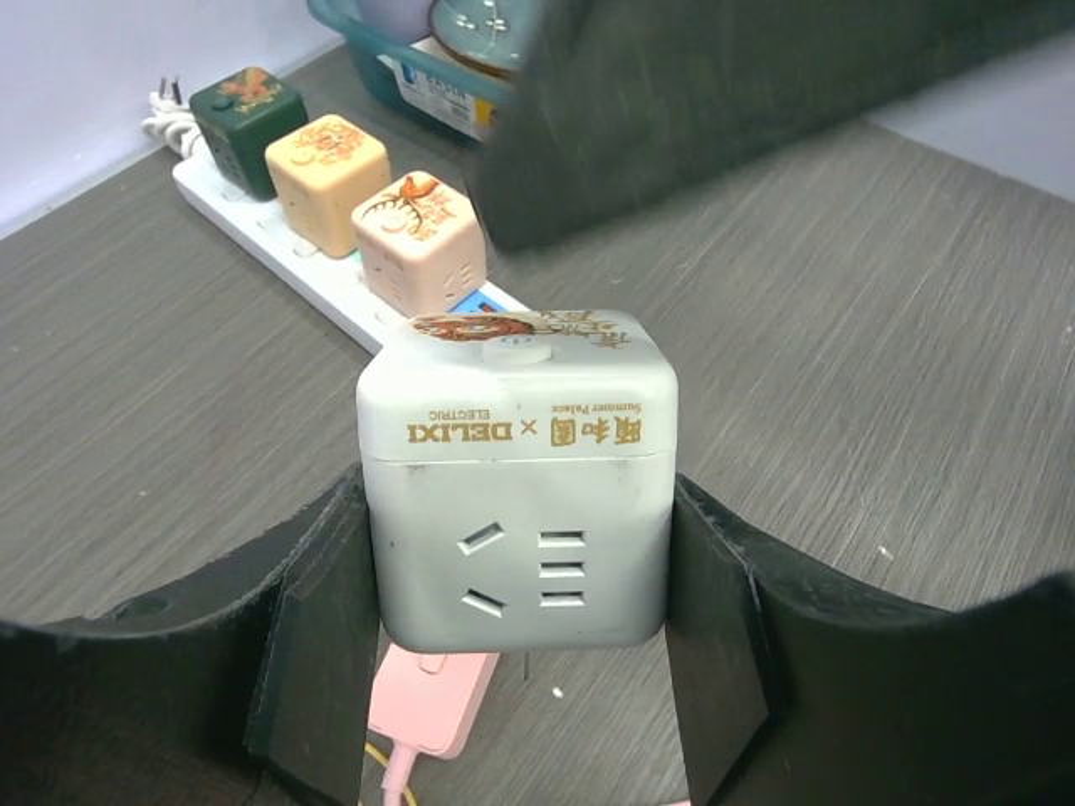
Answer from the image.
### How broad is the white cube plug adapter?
5.4 cm

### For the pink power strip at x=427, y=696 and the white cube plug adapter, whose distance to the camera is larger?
the pink power strip

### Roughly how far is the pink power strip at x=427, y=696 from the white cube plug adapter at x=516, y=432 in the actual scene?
21.1 cm

